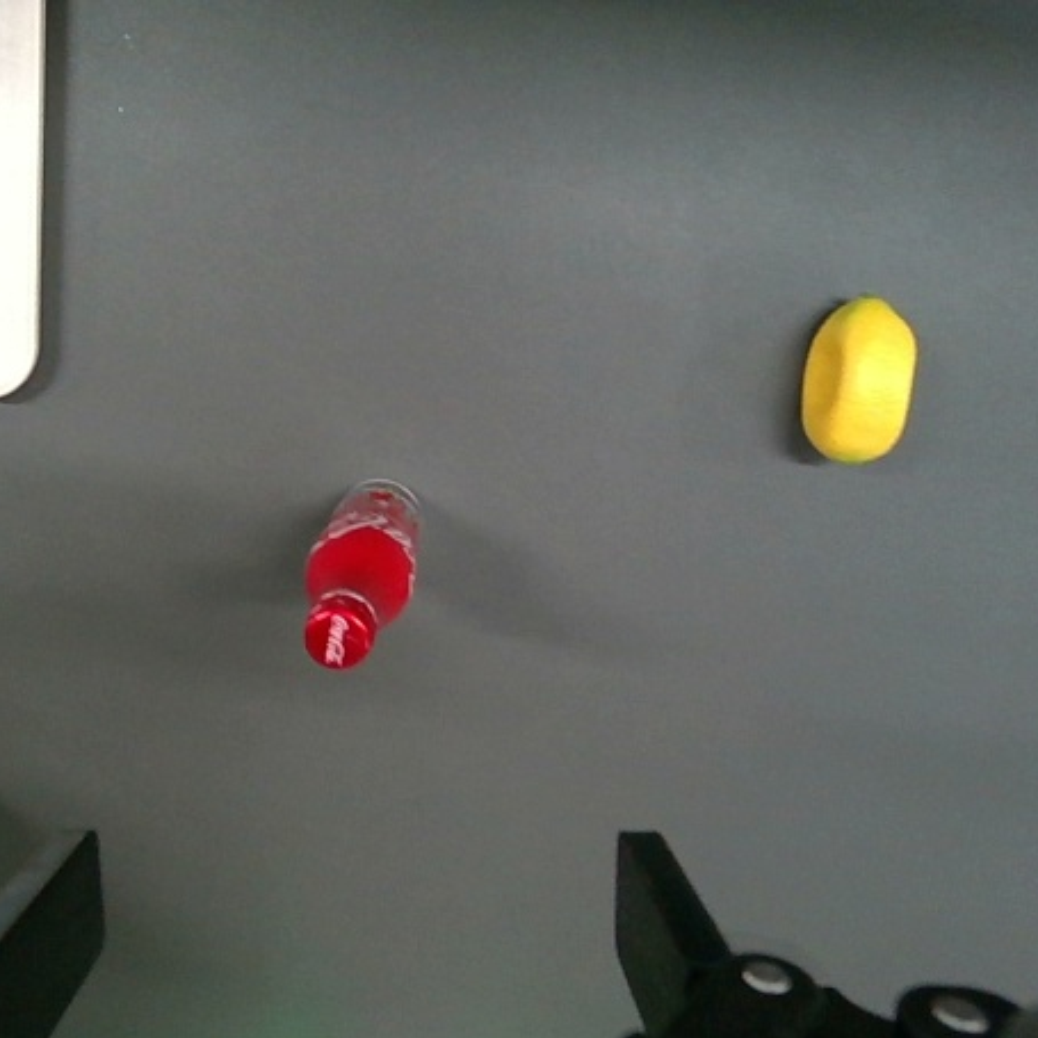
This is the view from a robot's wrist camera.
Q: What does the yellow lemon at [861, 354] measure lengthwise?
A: Around 8.7cm.
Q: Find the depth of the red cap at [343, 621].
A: Around 34.9cm.
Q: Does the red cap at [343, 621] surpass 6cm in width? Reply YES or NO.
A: NO.
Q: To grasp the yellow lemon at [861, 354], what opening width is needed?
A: Around 5.2cm.
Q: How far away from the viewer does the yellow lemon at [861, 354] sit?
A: Around 44.7cm.
